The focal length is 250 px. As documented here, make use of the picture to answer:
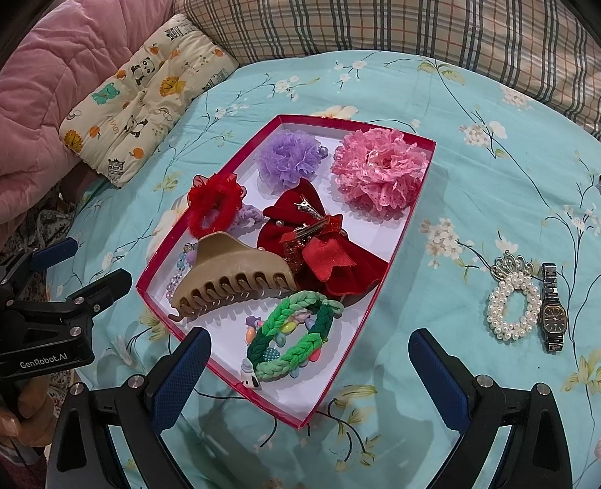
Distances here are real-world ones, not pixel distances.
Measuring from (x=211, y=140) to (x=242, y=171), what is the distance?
0.14 m

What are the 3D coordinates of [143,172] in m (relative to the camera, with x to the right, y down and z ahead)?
(-0.310, -0.147, 0.396)

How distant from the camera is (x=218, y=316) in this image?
7.94 inches

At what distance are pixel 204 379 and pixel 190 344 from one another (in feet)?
0.36

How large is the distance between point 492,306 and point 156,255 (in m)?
0.32

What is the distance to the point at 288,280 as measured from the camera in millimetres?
181

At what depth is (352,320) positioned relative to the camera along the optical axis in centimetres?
17.3

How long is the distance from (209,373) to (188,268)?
0.372 feet

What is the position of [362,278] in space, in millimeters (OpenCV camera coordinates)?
(45, 25, 172)

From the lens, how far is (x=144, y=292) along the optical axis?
218mm

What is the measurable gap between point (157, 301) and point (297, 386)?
0.553 ft

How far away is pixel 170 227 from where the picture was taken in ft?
0.91

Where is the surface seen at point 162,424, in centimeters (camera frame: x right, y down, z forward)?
(-4.6, 5.7, 5.3)

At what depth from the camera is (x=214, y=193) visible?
212 mm

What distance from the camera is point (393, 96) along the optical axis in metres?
0.29

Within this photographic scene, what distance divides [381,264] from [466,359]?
0.10 meters

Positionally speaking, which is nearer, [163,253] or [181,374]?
[181,374]

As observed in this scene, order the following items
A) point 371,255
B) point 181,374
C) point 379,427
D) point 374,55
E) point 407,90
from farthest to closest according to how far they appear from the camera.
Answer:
point 374,55 → point 407,90 → point 371,255 → point 379,427 → point 181,374

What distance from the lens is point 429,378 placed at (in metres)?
0.08

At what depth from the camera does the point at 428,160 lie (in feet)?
0.67

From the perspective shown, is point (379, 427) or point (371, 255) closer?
point (379, 427)

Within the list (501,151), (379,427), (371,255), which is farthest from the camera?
(501,151)
